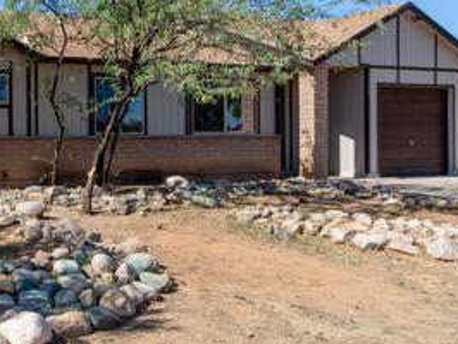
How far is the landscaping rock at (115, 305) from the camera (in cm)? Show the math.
Edge pixels: (102, 295), (136, 312)
True size ~ 33.0 cm
Size in the image = sqrt((136 - 102)**2 + (312 - 295)**2) = 38 px
Focal length ~ 740 px
Distance from the camera = focal length * true size / size in the image = 740 * 33.0 / 38 = 642.6 cm
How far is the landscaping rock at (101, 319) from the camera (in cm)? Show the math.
Edge pixels: (87, 318), (120, 318)
True size ~ 27.5 cm
Size in the image = 120 - 87 = 33 px
Distance from the camera = focal length * true size / size in the image = 740 * 27.5 / 33 = 616.7 cm
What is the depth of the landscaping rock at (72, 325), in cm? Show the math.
Edge pixels: (50, 328), (89, 320)
True size ~ 31.3 cm
Size in the image = sqrt((89 - 50)**2 + (328 - 320)**2) = 40 px
Distance from the camera = focal length * true size / size in the image = 740 * 31.3 / 40 = 579.0 cm
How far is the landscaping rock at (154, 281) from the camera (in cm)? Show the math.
Edge pixels: (138, 280), (173, 283)
True size ~ 33.7 cm
Size in the image = sqrt((173 - 138)**2 + (283 - 280)**2) = 35 px
Distance from the camera = focal length * true size / size in the image = 740 * 33.7 / 35 = 712.5 cm
